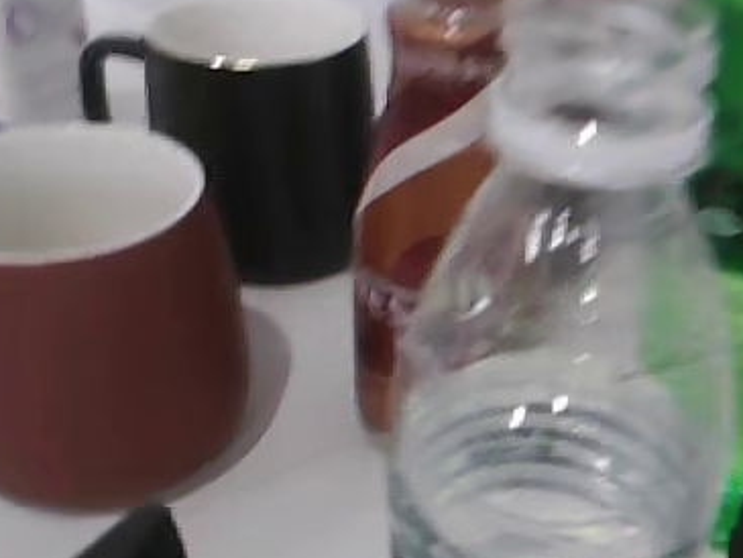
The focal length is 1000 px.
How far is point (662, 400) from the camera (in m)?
0.150
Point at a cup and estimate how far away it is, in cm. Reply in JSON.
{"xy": [51, 275], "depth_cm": 23.8}
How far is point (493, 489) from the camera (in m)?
0.153
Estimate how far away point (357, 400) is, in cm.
31.4
